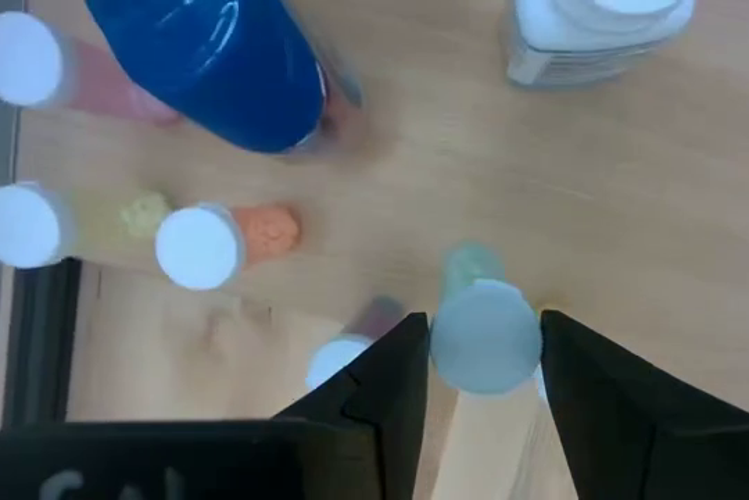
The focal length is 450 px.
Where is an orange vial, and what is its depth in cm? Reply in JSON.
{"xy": [214, 240], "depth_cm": 13.7}
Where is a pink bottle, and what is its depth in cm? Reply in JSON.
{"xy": [57, 71], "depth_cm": 13.2}
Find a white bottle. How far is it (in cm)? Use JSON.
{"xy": [579, 39], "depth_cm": 12.3}
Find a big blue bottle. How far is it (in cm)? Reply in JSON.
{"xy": [221, 56], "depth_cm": 9.9}
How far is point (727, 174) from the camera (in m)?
0.186
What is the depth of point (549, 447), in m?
0.256
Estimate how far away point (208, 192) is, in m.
0.198
